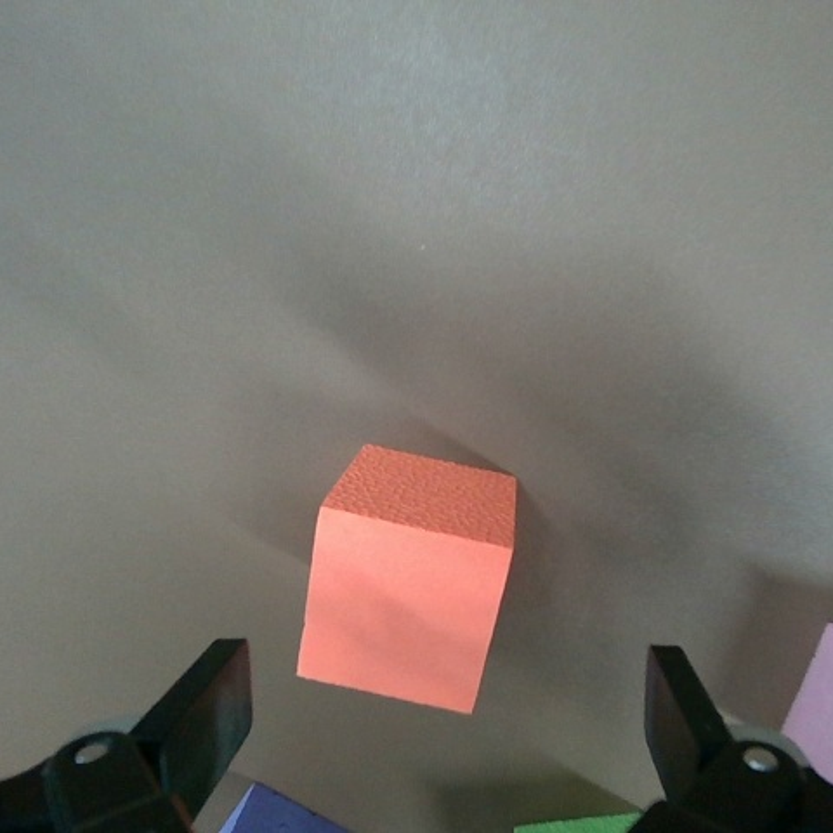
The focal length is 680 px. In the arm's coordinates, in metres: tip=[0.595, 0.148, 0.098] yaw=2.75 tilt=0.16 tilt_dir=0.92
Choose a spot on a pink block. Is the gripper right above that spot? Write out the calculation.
Pink block: pixel (413, 530)
Where the gripper would land: (464, 586)
Gap right in the image ≈ -0.016 m
Gap up in the image ≈ 0.020 m
Image right, in the arm's axes = (cos(yaw), sin(yaw)) = (cos(2.75), sin(2.75)) = (-0.924, 0.382)
Image up, in the arm's axes = (-sin(yaw), cos(yaw)) = (-0.382, -0.924)
Move = gap right * image right + gap up * image up = -0.016 * (-0.924, 0.382) + 0.020 * (-0.382, -0.924) = (0.007, -0.025) m
Goal = tip + move = (0.595, 0.148) + (0.007, -0.025) = (0.602, 0.123) m
Length of the move = sqrt(0.007^2 + (-0.025)^2) = 0.026 m
Lined up (within 0.02 m)? 0.026 >= 0.02, so no
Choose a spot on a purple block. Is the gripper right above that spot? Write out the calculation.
Purple block: pixel (261, 807)
Where the gripper would land: (464, 586)
Gap right in the image ≈ -0.101 m
Gap up in the image ≈ -0.138 m
Image right, in the arm's axes = (cos(yaw), sin(yaw)) = (cos(2.75), sin(2.75)) = (-0.924, 0.382)
Image up, in the arm's axes = (-sin(yaw), cos(yaw)) = (-0.382, -0.924)
Move = gap right * image right + gap up * image up = -0.101 * (-0.924, 0.382) + (-0.138) * (-0.382, -0.924) = (0.146, 0.089) m
Goal = tip + move = (0.595, 0.148) + (0.146, 0.089) = (0.741, 0.237) m
Length of the move = sqrt(0.146^2 + 0.089^2) = 0.171 m
Lined up (within 0.02 m)? 0.171 >= 0.02, so no
